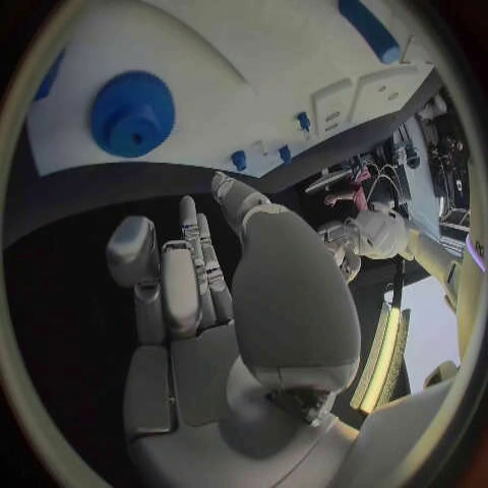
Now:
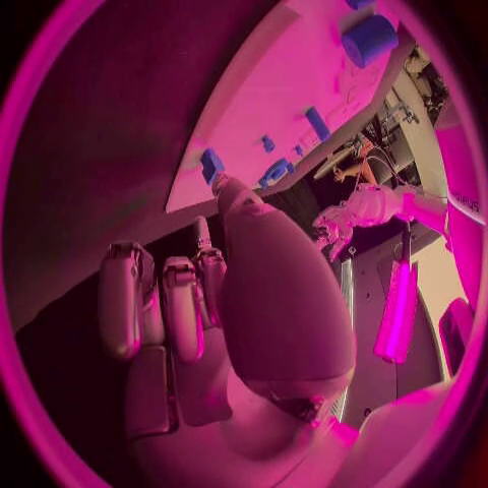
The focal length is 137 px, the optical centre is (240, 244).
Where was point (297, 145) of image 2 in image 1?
[303, 112]
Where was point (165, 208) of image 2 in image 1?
[44, 167]
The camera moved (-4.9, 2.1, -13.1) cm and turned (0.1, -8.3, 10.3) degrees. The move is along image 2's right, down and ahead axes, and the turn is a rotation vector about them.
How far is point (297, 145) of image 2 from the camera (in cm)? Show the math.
In image 1: (303, 112)
Lens distortion: too large to triangulate
Estimated depth ≈ 25.6 cm
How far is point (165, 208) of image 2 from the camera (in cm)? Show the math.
In image 1: (44, 167)
Lens distortion: too large to triangulate
Estimated depth ≈ 18.6 cm
